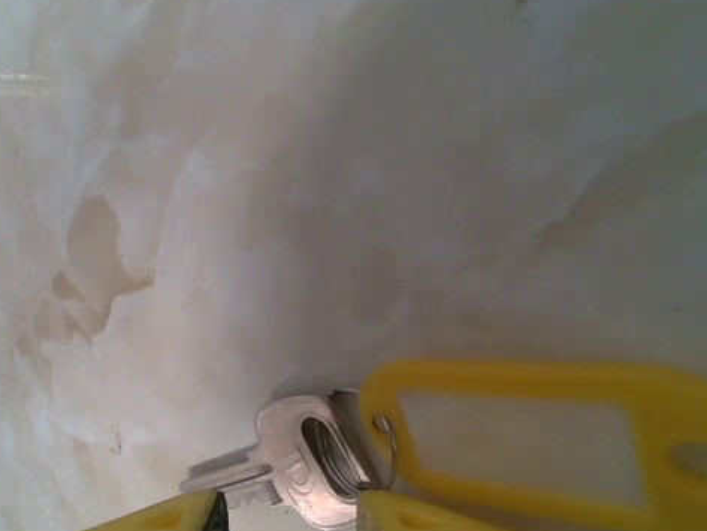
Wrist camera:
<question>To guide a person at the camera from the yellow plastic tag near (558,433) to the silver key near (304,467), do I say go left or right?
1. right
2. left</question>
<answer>2. left</answer>
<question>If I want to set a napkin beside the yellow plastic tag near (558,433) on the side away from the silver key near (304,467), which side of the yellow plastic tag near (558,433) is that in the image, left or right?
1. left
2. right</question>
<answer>2. right</answer>
